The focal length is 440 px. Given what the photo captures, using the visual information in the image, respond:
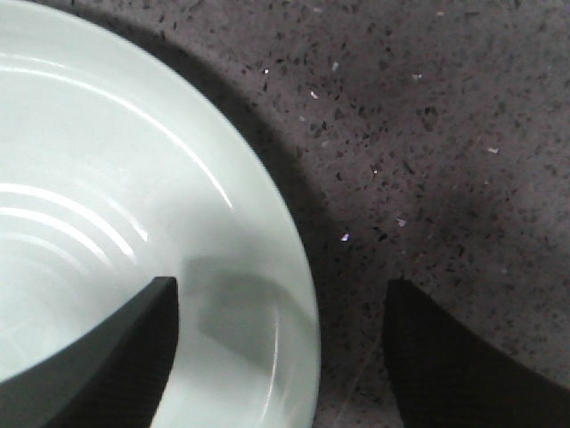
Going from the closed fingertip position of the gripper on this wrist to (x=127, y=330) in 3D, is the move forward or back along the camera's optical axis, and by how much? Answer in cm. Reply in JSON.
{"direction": "back", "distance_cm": 3.4}

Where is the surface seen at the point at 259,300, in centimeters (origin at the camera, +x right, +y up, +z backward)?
(-0.7, -3.2, -13.5)

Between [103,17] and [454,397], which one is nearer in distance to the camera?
[454,397]

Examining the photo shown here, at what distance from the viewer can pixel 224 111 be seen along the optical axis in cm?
13.6

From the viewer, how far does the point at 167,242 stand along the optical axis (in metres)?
0.13

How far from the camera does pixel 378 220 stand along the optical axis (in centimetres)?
14.2

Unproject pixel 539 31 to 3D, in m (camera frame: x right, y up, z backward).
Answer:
(0.078, 0.050, -0.136)

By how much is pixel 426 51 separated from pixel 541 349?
0.10 metres

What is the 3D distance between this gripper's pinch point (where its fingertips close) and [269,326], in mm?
19

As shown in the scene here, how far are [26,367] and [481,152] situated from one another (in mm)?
156

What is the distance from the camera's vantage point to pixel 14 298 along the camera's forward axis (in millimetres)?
131

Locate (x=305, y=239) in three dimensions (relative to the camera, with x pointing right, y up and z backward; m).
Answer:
(0.007, -0.014, -0.141)

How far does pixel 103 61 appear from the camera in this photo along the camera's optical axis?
121 millimetres

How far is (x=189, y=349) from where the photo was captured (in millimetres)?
136

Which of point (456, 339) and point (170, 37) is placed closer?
point (456, 339)

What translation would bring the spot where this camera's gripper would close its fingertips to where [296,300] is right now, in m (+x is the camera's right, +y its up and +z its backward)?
(0.004, -0.001, -0.012)

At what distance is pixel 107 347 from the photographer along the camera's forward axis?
0.08m

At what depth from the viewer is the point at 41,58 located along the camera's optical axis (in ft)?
0.40

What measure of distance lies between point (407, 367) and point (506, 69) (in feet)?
0.31

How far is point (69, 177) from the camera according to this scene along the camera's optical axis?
0.13m

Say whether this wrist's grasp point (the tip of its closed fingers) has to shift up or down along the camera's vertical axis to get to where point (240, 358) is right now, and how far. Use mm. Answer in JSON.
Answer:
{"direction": "down", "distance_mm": 20}

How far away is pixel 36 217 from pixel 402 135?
0.368ft

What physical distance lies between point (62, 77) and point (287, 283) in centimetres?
8.7

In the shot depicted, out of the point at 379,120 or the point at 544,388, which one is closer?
the point at 544,388

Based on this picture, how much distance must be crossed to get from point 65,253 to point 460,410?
111mm
